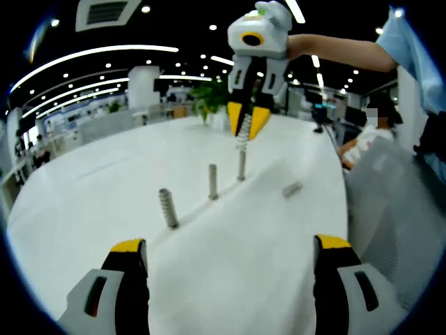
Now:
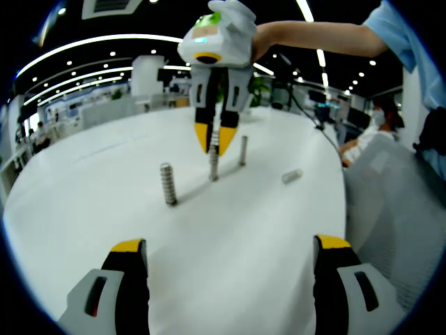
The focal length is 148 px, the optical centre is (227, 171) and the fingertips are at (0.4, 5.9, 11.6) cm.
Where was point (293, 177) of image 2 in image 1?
[295, 189]
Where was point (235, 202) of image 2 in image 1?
[236, 221]
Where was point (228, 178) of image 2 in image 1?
[229, 195]
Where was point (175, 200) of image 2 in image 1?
[176, 223]
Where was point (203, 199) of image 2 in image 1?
[203, 219]
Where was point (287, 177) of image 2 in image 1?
[288, 190]
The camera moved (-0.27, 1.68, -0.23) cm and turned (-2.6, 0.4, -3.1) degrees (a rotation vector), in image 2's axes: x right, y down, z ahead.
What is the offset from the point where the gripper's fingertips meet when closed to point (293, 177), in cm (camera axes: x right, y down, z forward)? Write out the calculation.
Match in image 1: (295, 189)
Lens distortion: small
Corrected for the turn = (295, 189) rotated by (2.6, -0.4, 3.1) degrees = (293, 186)
Shift in y = 186 − 177 = 9 px, too small to triangulate
Estimated depth ≈ 25.4 cm
Right of the camera ≈ 12.3 cm
Down from the camera ≈ 1.1 cm
From the fingertips = (right, down, depth) − fingertips = (12.3, 1.1, 25.4) − (0.4, 5.9, 11.6) = (11.9, -4.8, 13.8) cm
Between the fingers? no
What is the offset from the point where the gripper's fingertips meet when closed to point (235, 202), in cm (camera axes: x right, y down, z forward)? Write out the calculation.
Match in image 1: (236, 221)
Lens distortion: too large to triangulate
Estimated depth ≈ 19.7 cm
Right of the camera ≈ 1.1 cm
Down from the camera ≈ 4.3 cm
From the fingertips = (right, down, depth) − fingertips = (1.1, 4.3, 19.7) − (0.4, 5.9, 11.6) = (0.7, -1.6, 8.1) cm
Between the fingers? no
